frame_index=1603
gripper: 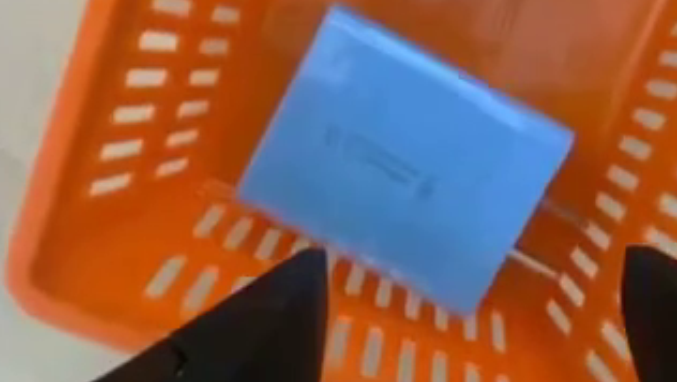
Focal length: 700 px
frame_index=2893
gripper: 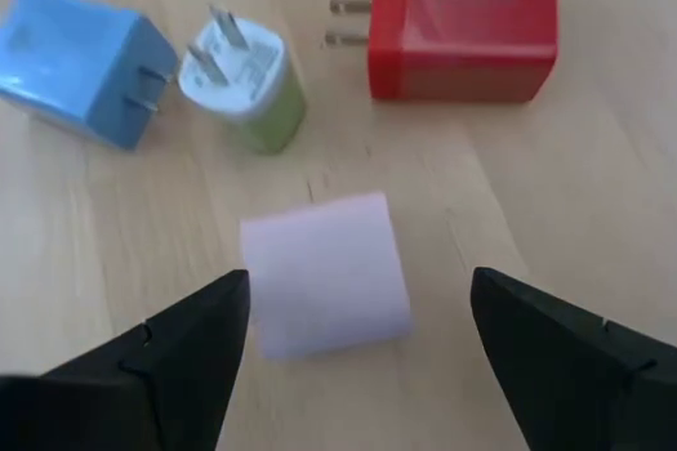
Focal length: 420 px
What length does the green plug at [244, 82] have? ~4.3 cm
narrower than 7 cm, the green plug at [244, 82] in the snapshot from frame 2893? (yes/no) yes
